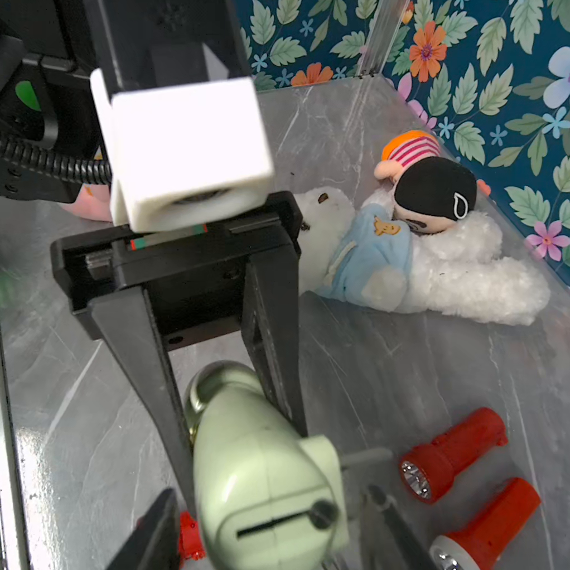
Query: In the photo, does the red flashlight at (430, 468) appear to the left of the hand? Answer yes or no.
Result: no
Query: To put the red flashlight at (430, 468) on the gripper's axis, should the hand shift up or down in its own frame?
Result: down
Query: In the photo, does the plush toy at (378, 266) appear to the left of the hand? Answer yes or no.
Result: no
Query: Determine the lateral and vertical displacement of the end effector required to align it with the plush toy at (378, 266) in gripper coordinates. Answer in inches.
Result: 4.5 inches to the right, 2.2 inches down
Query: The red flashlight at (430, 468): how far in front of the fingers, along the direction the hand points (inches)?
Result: roughly 7.3 inches
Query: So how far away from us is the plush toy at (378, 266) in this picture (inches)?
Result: roughly 14.7 inches
